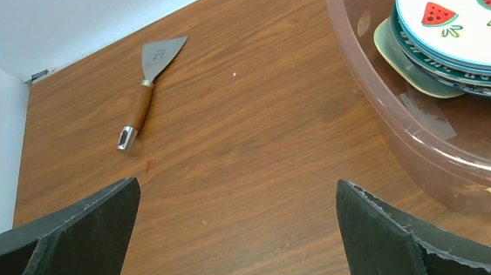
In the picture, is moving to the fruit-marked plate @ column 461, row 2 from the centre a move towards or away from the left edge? away from
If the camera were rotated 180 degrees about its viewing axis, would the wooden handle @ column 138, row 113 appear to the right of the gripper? yes
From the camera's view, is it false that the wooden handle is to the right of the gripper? yes
